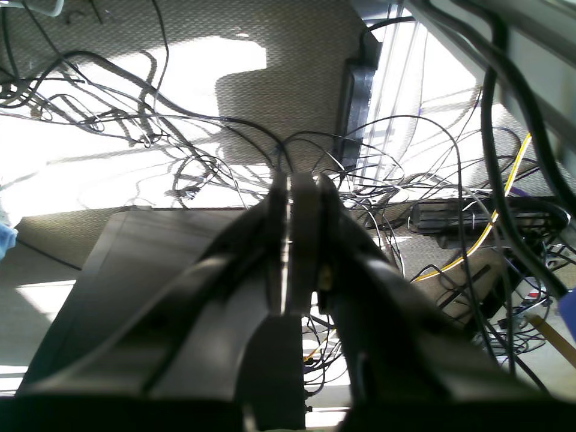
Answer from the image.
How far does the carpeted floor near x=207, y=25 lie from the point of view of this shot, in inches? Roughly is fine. 21 in.
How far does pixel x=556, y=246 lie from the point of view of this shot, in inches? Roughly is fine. 33 in.
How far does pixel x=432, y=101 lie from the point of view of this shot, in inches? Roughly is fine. 24 in.
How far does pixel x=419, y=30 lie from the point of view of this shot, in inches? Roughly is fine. 21 in.
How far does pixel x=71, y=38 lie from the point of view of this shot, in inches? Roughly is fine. 22 in.
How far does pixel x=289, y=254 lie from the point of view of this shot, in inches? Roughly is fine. 4 in.
